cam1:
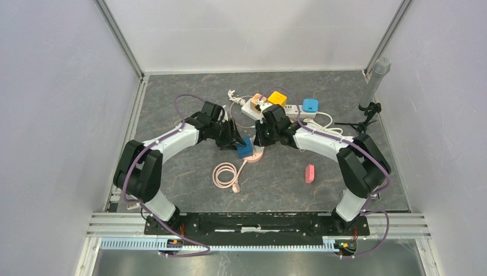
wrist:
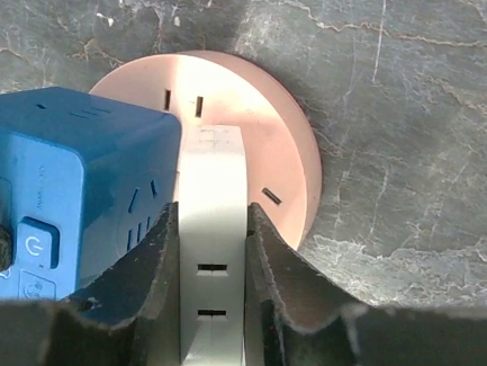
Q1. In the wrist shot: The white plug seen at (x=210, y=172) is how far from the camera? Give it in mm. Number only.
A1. 118

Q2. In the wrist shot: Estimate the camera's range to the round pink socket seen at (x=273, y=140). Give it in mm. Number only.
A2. 168

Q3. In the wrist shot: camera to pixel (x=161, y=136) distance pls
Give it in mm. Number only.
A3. 157

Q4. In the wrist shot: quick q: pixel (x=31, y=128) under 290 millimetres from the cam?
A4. Yes.

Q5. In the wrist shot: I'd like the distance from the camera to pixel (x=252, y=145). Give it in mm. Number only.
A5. 170

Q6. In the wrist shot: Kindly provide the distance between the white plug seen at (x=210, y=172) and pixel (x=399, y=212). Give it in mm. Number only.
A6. 101

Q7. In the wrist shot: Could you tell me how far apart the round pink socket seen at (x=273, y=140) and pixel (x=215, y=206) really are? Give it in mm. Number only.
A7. 59

